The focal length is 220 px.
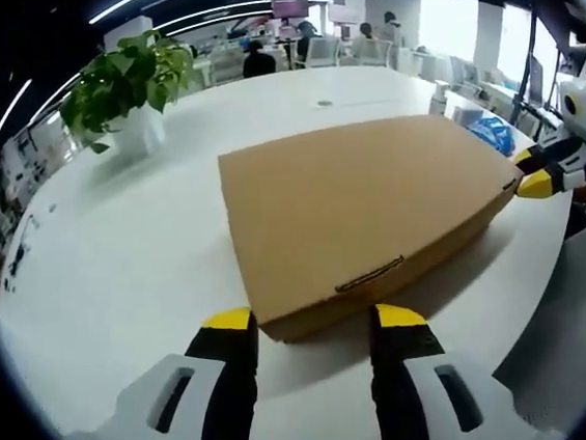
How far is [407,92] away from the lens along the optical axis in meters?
0.58

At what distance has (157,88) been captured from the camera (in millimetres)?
306

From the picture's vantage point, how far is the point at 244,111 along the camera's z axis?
1.718ft

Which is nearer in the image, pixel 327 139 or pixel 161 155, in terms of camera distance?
pixel 327 139

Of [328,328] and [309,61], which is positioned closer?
[328,328]

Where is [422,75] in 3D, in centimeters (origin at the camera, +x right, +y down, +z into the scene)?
(263.1, -302.5, 322.4)

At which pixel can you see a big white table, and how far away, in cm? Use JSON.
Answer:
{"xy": [131, 234], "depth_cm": 26.4}

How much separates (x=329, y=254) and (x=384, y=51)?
3.51 metres

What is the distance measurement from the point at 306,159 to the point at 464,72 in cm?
367.6

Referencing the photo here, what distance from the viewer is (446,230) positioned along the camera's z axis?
0.360 feet

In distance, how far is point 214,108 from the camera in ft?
1.93

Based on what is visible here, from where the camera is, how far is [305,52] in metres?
2.01

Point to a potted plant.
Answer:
[131,83]

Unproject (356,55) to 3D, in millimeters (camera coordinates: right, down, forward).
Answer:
(837, -2330, 2365)

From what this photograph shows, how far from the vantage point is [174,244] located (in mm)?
244

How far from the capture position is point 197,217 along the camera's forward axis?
271mm

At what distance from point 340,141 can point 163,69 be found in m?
0.48

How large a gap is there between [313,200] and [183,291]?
16.9 cm

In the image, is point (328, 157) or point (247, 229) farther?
point (328, 157)

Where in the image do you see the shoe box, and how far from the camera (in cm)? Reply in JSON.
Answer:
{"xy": [359, 202], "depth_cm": 13.0}
